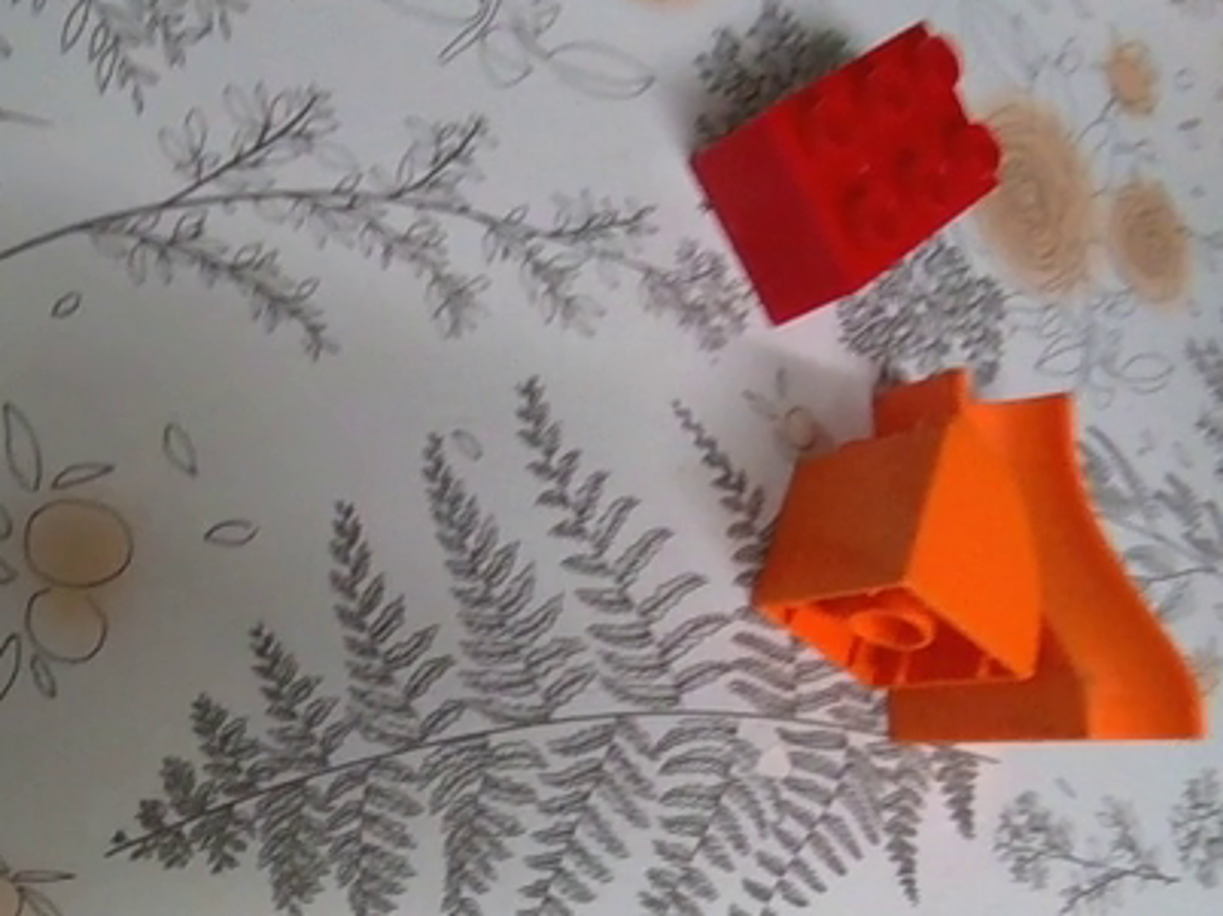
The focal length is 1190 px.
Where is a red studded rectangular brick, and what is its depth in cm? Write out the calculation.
Pixel: (865, 162)
Opposite edges: (806, 86), (902, 255)
Apparent size = √((902 − 806)² + (255 − 86)²) = 194 px
True size ≈ 3.1 cm
Distance from the camera = focal length × true size / apparent size = 1190 × 3.1 / 194 = 19.0 cm
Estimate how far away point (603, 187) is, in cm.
19.0
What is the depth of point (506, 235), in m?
0.180
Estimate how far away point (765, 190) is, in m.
0.191
